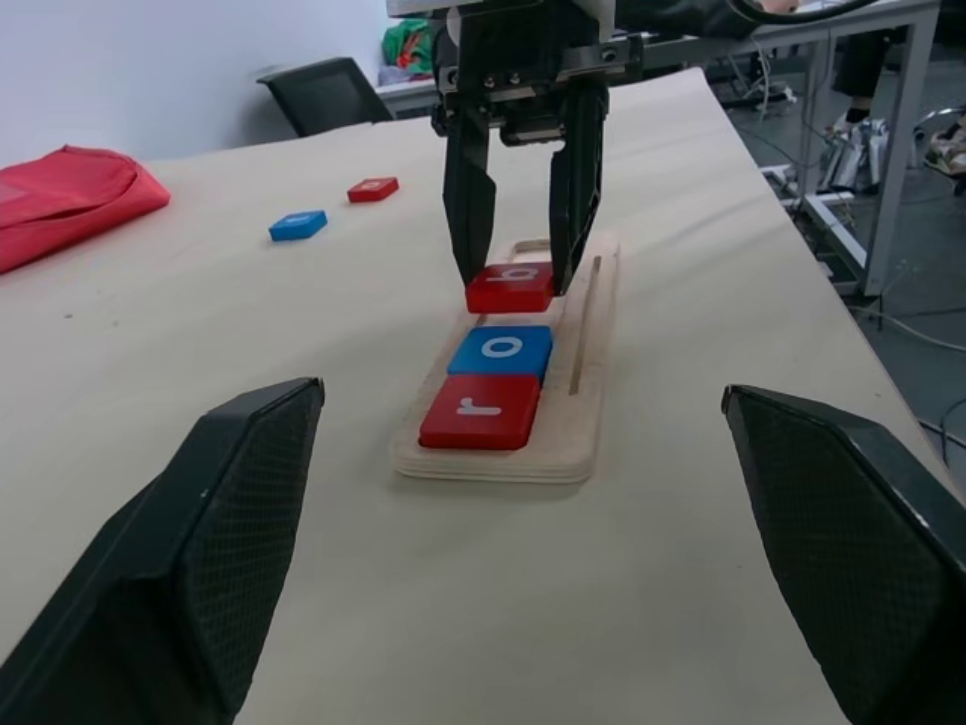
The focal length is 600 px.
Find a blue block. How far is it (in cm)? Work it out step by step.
Position in the image: (491, 351)
Edges: (461, 347), (550, 354)
Size in pixels = √((550 − 461)² + (354 − 347)²) = 89 px
Actual size ≈ 2.9 cm
Distance = focal length × actual size / size in pixels = 600 × 2.9 / 89 = 19.6 cm
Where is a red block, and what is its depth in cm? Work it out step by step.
Position in the image: (477, 411)
Edges: (429, 411), (535, 413)
Size in pixels = √((535 − 429)² + (413 − 411)²) = 106 px
Actual size ≈ 3.0 cm
Distance = focal length × actual size / size in pixels = 600 × 3.0 / 106 = 17.0 cm
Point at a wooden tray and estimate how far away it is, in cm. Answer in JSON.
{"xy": [559, 453], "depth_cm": 15.2}
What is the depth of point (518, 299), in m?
0.202
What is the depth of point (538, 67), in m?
0.201
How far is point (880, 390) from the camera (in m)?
0.160
